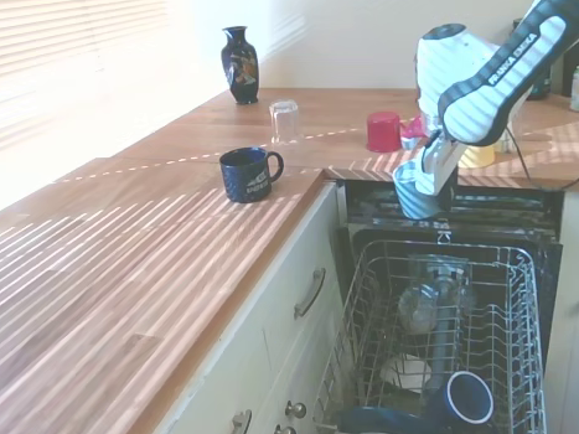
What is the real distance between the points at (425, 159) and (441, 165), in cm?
4.6
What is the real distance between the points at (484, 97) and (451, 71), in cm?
11.9
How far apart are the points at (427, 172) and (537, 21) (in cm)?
31.1
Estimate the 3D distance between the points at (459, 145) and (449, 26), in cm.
21.9
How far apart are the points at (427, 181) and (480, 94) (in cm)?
21.3
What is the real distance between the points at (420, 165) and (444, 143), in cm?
6.1
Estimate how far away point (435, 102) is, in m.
0.786
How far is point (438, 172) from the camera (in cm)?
81.2
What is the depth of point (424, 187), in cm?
82.0
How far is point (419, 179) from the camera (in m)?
0.816
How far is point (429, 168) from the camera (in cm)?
79.7
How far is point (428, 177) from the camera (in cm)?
80.5
